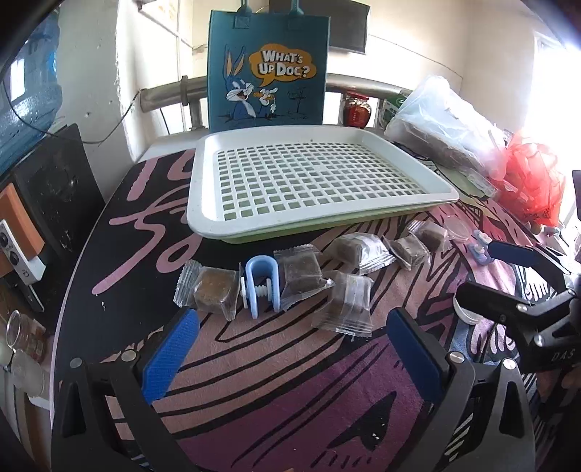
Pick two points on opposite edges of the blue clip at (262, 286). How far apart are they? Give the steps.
True span ≈ 2.5 cm
Opposite edges: (240, 287), (279, 286)
Span in the image = √((279 − 240)² + (287 − 286)²) = 39 px
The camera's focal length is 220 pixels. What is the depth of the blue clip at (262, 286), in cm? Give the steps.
Distance = focal length × true span ÷ span in the image = 220 × 2.5 ÷ 39 = 14.1 cm
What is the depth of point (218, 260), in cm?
17.8
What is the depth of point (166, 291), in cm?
15.1
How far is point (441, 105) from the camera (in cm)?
32.8
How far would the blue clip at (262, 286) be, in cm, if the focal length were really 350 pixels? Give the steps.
Distance = focal length × true span ÷ span in the image = 350 × 2.5 ÷ 39 = 22.4 cm
